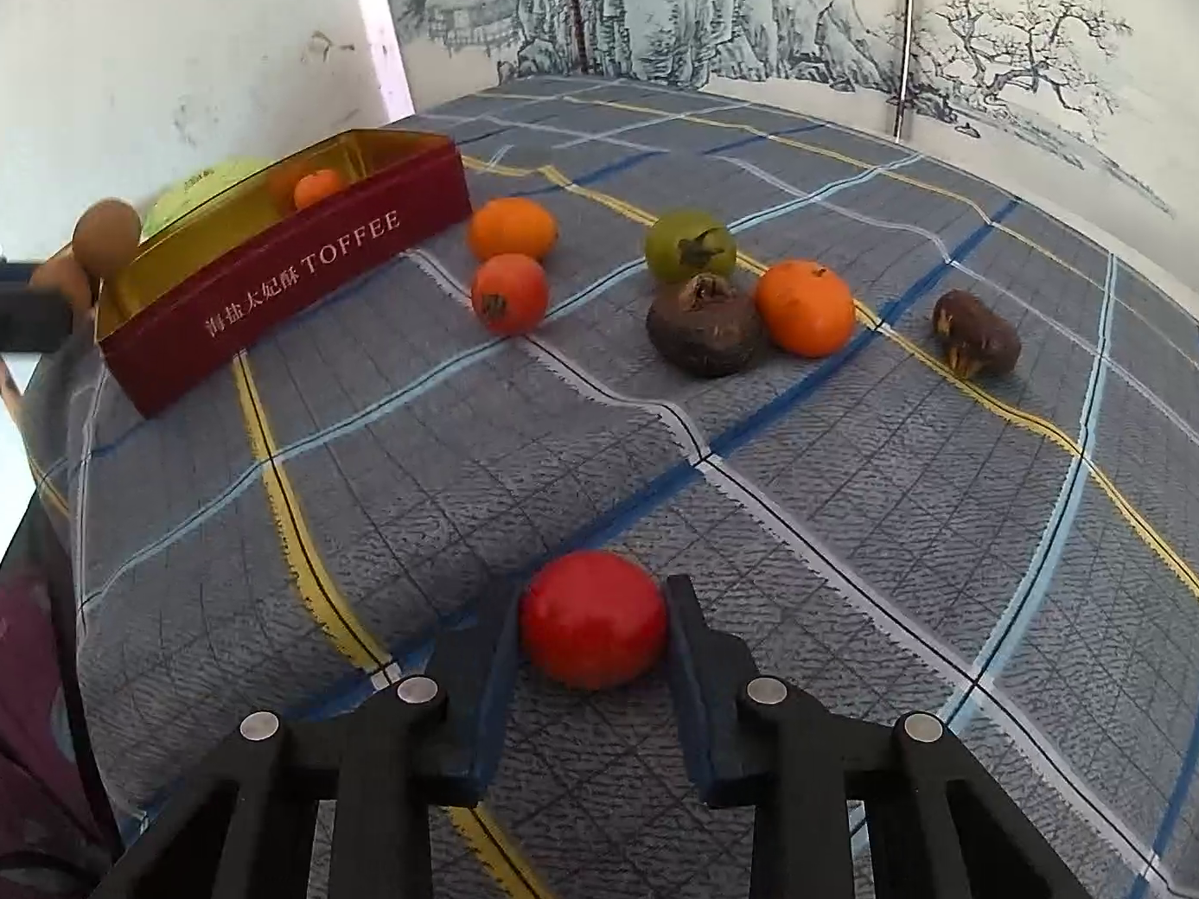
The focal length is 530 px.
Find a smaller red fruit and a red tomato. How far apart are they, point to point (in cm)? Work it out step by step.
Smaller red fruit: at (510, 293), depth ≈ 19.0 cm
Red tomato: at (594, 618), depth ≈ 9.9 cm
Offset across the image ≈ 9.5 cm
Depth offset = 19.0 - 9.9 = 9.1 cm
Distance = sqrt(offset across the image^2 + depth offset^2) = sqrt(9.5^2 + 9.1^2) = 13.2 cm
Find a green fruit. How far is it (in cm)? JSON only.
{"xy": [691, 247], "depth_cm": 19.5}
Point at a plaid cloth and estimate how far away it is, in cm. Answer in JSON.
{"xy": [845, 522], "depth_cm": 13.7}
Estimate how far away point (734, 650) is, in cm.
8.9
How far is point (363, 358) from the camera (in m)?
0.210
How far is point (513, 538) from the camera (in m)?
0.138
